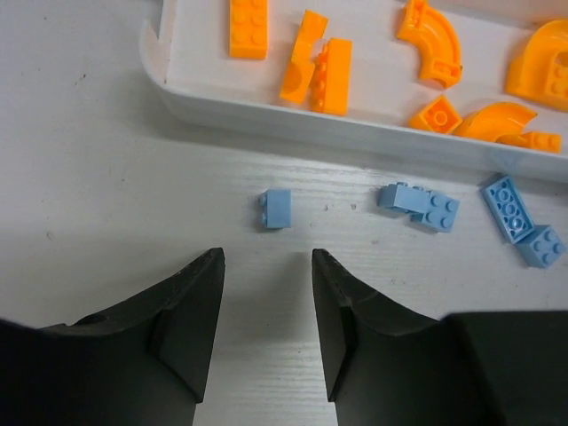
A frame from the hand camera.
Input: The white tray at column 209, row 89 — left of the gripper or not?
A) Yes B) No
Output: A
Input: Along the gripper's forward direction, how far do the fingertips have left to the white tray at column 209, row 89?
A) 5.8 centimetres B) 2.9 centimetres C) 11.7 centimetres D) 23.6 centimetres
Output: A
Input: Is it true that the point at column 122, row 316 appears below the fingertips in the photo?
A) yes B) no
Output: A
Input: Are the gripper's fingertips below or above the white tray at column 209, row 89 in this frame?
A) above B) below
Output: B
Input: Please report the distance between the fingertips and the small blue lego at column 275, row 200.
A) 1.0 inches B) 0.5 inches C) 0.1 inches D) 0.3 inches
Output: A
